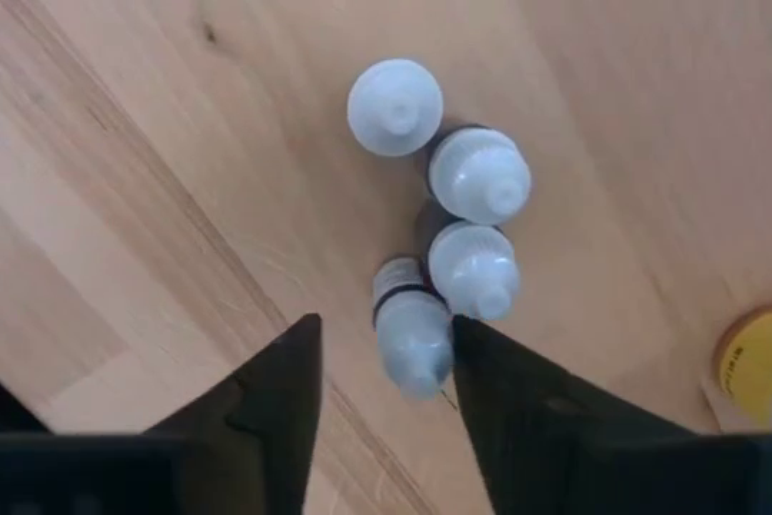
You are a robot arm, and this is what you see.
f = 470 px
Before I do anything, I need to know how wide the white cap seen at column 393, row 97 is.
Edge to edge, the white cap seen at column 393, row 97 spans 17 millimeters.
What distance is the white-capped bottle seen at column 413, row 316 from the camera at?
The camera's distance to the white-capped bottle seen at column 413, row 316 comes out to 100 millimeters.
